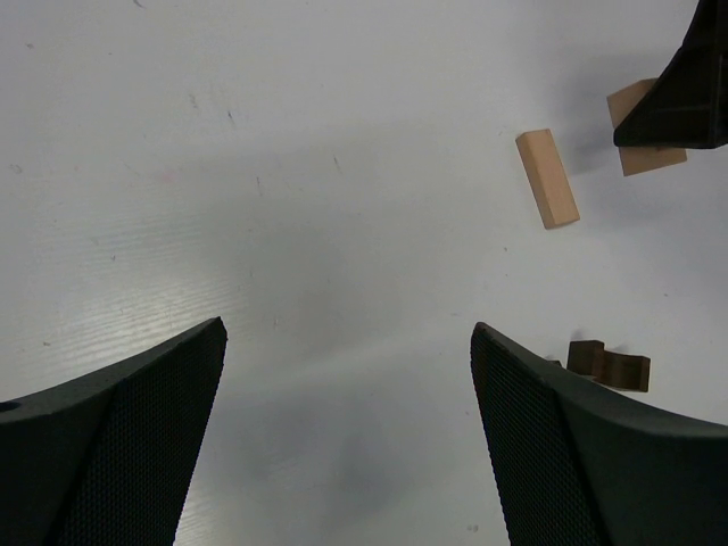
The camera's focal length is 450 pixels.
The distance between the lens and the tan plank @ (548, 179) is 390 millimetres.
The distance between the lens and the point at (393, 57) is 384 millimetres.
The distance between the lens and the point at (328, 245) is 336 millimetres.
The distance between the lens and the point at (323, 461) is 307 millimetres.
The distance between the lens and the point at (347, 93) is 364 millimetres.
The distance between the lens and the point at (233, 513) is 285 millimetres.
